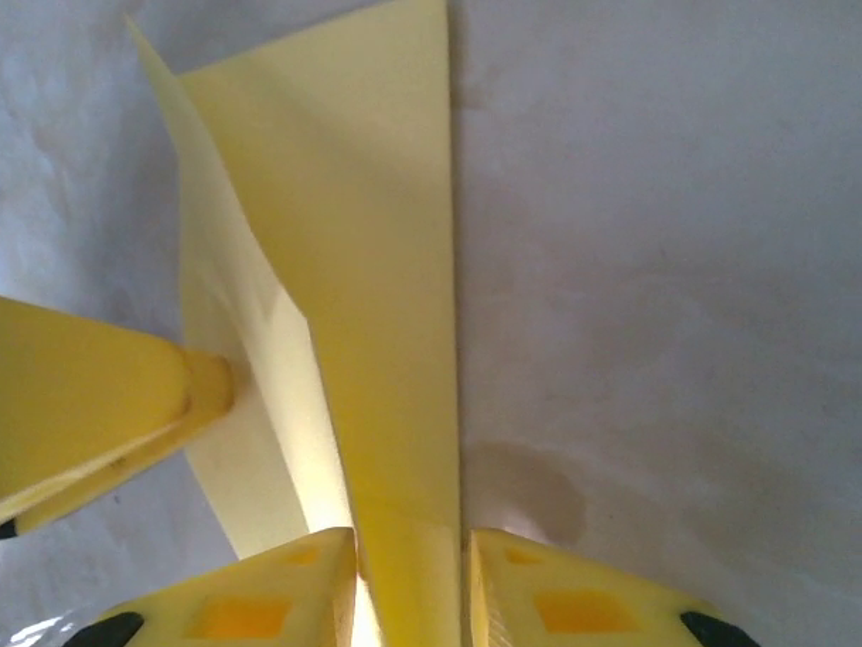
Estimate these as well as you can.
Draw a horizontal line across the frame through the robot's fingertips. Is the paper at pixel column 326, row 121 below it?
no
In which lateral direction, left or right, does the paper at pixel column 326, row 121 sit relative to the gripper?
left
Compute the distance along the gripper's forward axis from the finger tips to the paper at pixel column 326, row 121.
68 mm
